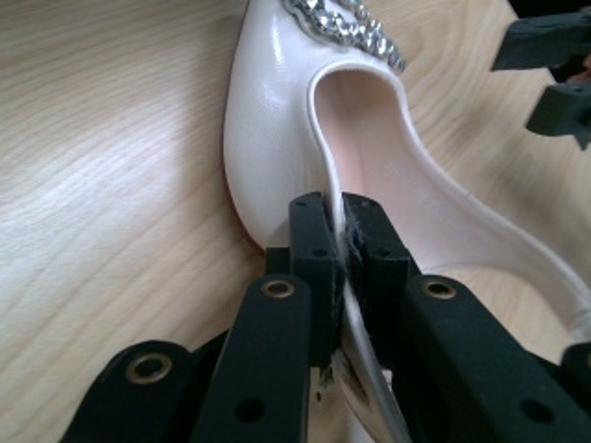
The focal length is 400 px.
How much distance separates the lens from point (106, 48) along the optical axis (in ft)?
0.458

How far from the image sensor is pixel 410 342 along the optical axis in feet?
0.229

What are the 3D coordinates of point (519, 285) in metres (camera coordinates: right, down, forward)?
(0.143, 0.041, 0.255)

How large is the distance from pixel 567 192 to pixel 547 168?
0.105 ft

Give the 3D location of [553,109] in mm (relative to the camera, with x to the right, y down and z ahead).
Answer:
(108, -47, 167)

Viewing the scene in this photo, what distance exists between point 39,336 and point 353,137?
0.130m

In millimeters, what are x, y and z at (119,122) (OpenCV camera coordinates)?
(-60, -33, 135)

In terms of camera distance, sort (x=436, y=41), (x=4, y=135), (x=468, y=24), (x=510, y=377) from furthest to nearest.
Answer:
(x=468, y=24) > (x=436, y=41) > (x=4, y=135) > (x=510, y=377)

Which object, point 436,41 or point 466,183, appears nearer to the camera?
point 466,183

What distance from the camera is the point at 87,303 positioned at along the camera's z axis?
0.373 feet

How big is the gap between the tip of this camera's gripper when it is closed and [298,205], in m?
0.016

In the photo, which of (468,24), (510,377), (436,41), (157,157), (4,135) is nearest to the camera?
(510,377)

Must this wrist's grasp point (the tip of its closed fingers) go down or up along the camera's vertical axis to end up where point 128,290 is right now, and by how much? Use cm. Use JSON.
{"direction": "down", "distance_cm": 1.9}

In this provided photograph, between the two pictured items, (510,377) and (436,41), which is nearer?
(510,377)

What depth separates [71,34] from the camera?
5.27 inches

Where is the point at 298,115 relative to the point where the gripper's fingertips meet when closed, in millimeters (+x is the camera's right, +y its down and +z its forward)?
(-8, -36, 16)

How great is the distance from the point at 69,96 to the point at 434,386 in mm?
133

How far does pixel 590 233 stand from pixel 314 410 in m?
0.329

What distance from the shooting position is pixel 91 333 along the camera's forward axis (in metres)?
0.112

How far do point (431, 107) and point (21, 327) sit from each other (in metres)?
0.241

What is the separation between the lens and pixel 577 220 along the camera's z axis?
340mm

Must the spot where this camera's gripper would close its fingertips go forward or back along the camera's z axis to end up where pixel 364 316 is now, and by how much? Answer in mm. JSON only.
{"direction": "back", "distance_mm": 29}

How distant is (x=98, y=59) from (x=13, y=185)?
5.4 cm

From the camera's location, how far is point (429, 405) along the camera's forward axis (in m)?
0.063

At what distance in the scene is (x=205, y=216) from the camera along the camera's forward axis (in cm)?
14.3

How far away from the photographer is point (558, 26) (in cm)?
19.0

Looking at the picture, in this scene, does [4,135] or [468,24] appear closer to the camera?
[4,135]
